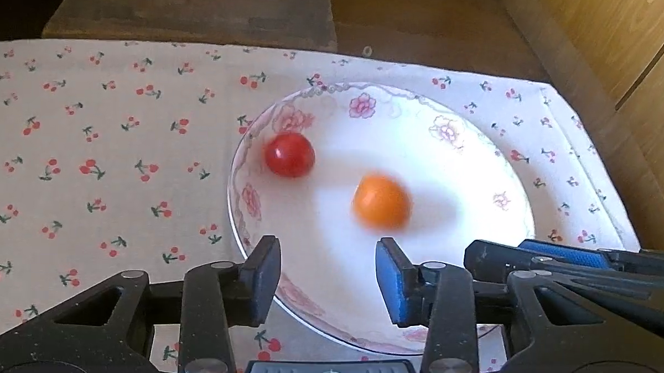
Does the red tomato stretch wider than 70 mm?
Nope
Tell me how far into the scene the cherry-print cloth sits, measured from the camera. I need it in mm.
230 mm, roughly.
